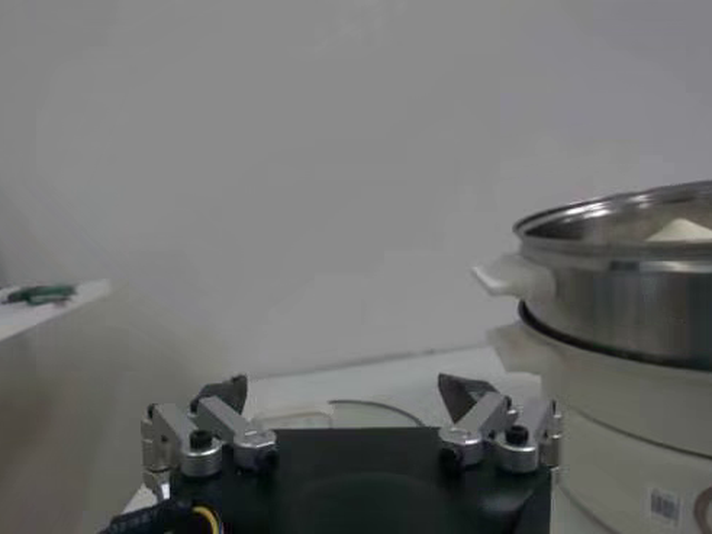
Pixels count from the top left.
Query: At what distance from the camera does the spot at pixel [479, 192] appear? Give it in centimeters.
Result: I'd estimate 71.2 cm.
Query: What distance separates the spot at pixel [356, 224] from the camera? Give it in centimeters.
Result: 72.2 cm.
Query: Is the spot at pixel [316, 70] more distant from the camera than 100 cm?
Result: no
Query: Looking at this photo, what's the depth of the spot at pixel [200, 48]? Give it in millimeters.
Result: Roughly 674 mm from the viewpoint.
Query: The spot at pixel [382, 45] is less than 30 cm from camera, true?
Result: no
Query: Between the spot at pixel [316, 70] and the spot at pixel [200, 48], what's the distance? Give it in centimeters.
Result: Roughly 17.2 cm in a straight line.
